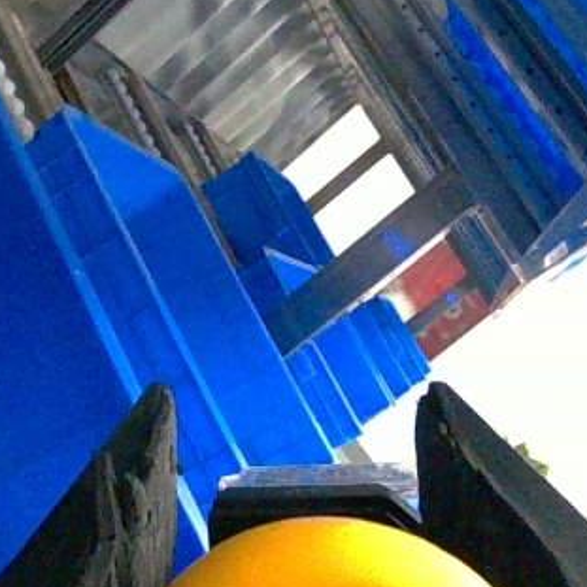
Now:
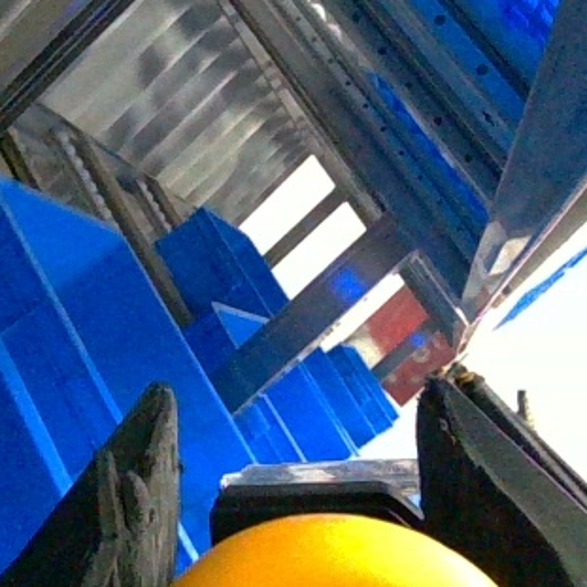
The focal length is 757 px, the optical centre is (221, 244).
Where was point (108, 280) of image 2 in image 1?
[166, 219]
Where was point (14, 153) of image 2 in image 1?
[69, 89]
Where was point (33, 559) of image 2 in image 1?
on the gripper
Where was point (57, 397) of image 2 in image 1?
[126, 329]
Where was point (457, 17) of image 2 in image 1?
out of view
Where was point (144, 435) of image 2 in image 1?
on the gripper
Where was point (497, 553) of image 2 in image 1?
on the gripper
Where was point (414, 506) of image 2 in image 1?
on the gripper
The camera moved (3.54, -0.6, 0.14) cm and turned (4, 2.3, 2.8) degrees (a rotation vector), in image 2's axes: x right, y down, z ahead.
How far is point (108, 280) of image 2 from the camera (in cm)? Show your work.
Match in image 1: (166, 219)
Lens distortion: small
Corrected for the turn = (166, 219) rotated by (-4, -2.3, -2.8) degrees = (135, 275)
Parallax in x = 135 - 108 = 27 px
Pixels from centre = 135 - 221 = -86 px
Depth = (focal length * move right - pixels from centre * move ahead) / parallax = (757 * 3.54 - (-86) * 0.14) / 27 = (2679.78 - (-12.04)) / 27 = 2691.82 / 27 = 99.7 cm
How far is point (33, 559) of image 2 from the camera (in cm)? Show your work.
Match in image 1: it moves with the camera, so can't triangulate
Depth by eye: about 6.8 cm
